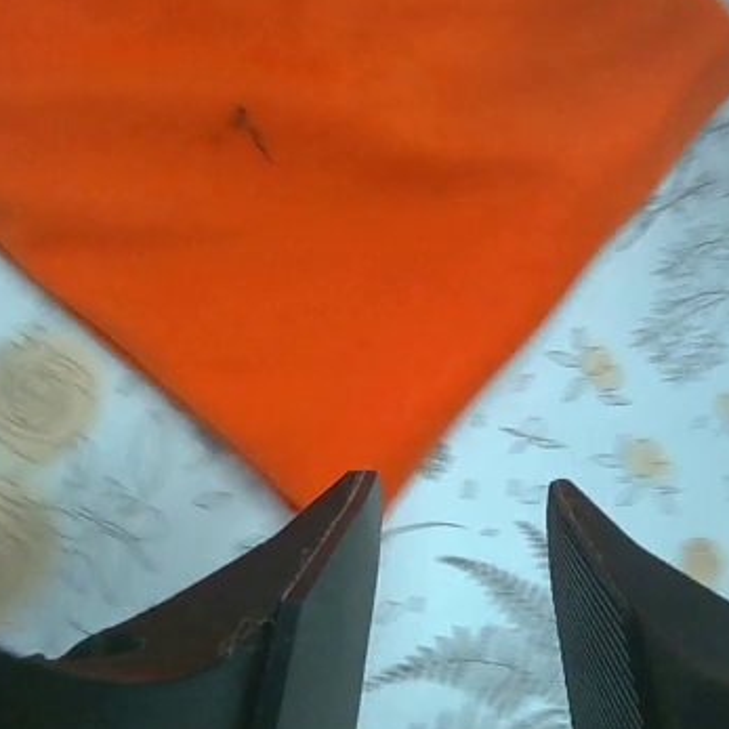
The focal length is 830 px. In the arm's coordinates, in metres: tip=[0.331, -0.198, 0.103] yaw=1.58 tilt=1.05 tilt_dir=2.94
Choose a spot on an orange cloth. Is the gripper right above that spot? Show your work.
Orange cloth: at (309, 135)
Spot straight below the gripper: (347, 496)
Error right in the picture ~ -0.019 m
Error up in the picture ~ 0.093 m
Picture right, in the arm's axes = (cos(yaw), sin(yaw)) = (cos(1.58), sin(1.58)) = (-0.009, 1.000)
Picture up, in the arm's axes = (-sin(yaw), cos(yaw)) = (-1.000, -0.009)
Move = error right * picture right + error up * picture up = -0.019 * (-0.009, 1.000) + 0.093 * (-1.000, -0.009) = (-0.093, -0.020) m
Target = tip + move = (0.331, -0.198) + (-0.093, -0.020) = (0.238, -0.218) m
Length of the move = sqrt((-0.093)**2 + (-0.020)**2) = 0.095 m
Lined up (within 0.02 m)? 0.095 >= 0.02, so no
